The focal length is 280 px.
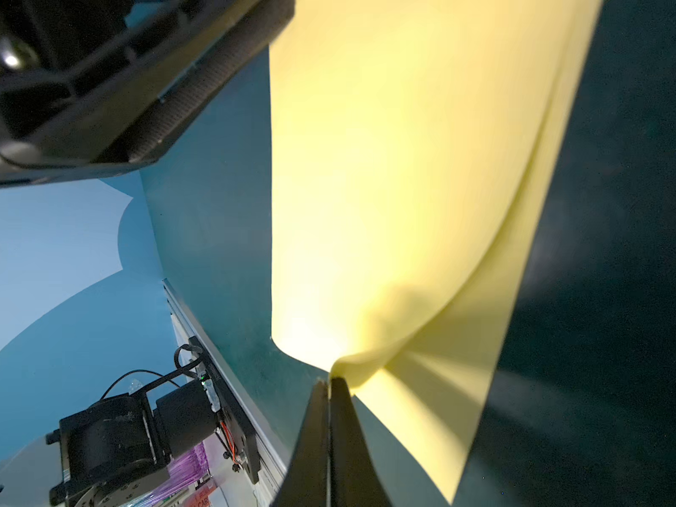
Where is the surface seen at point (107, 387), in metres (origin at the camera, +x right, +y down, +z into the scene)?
(-0.460, 0.249, 0.554)

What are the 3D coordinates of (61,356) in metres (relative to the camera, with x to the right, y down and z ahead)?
(-0.494, 0.172, 0.488)

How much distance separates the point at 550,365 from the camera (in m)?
0.065

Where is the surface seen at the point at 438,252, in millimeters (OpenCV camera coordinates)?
(25, 0, 73)

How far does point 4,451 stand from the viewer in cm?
48.4

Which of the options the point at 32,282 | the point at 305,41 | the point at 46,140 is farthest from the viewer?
the point at 32,282

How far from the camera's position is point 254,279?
6.95 inches

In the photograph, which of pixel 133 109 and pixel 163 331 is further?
pixel 163 331

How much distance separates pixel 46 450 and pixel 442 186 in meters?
0.369

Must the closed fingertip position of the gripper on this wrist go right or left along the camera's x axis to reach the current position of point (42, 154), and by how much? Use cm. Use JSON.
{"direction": "left", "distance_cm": 6.1}

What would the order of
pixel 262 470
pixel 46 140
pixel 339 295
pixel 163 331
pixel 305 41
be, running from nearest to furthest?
pixel 46 140 → pixel 305 41 → pixel 339 295 → pixel 262 470 → pixel 163 331

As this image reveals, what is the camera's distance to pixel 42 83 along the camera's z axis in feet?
0.182

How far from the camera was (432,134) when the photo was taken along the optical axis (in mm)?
64

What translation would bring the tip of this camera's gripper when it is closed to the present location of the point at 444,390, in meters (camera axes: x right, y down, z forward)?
(0.038, -0.008, -0.009)

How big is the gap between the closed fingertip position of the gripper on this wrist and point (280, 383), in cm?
10.9

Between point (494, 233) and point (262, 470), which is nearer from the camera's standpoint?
point (494, 233)

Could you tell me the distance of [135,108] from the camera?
0.071 metres

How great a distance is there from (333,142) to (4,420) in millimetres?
746

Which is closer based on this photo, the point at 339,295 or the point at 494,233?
the point at 494,233

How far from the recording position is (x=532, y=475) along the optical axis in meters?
0.076

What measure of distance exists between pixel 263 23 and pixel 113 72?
4.2 centimetres

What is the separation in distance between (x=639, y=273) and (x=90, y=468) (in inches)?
14.73

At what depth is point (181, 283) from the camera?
406 millimetres

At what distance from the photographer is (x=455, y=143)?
0.199 ft

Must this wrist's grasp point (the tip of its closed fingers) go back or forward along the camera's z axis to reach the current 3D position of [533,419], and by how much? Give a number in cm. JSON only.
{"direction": "back", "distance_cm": 2.5}

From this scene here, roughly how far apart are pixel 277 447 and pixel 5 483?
20.9cm

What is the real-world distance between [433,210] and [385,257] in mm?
22
